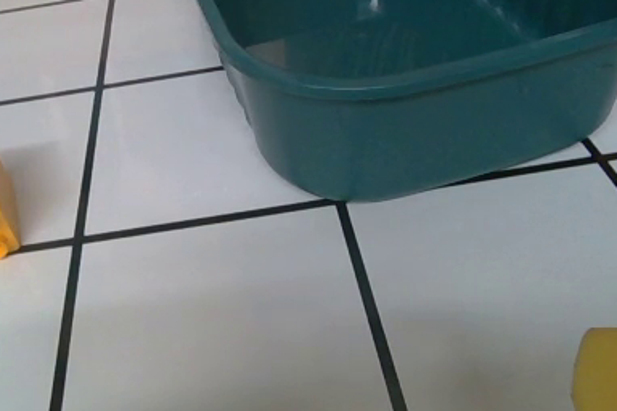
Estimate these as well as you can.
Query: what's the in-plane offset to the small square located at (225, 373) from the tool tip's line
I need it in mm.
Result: 8 mm to the left and 78 mm down, roughly.
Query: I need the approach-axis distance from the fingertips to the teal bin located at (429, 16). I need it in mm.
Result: Roughly 252 mm.
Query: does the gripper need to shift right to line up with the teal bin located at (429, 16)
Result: yep
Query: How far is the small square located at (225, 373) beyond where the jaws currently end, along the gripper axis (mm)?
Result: 72 mm.
